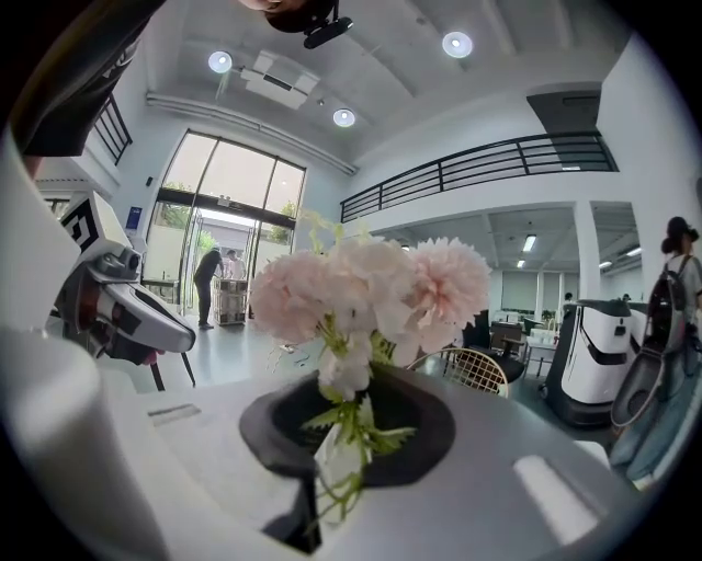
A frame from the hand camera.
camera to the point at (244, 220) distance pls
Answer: 385.7cm
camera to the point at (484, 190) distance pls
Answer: 200.8cm
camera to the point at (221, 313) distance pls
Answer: 321.2cm
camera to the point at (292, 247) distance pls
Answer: 449.2cm
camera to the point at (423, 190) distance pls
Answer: 299.8cm
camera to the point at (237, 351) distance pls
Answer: 206.7cm
